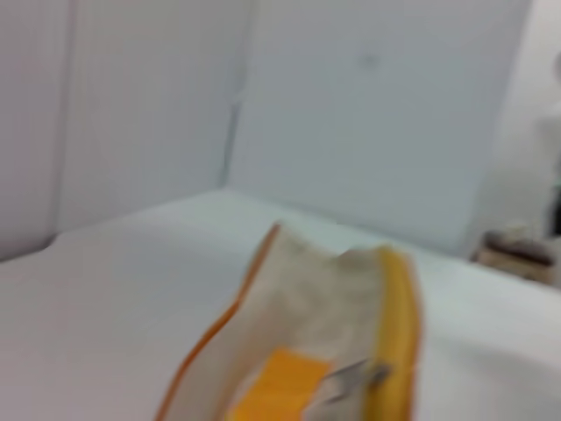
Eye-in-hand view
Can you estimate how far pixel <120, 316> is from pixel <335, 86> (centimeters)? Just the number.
54.4

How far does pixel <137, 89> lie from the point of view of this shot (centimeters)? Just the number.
64.2

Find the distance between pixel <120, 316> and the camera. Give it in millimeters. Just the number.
438

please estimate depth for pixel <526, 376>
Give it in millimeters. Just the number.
484

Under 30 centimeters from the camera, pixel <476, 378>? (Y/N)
N

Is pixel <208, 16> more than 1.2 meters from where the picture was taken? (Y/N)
N

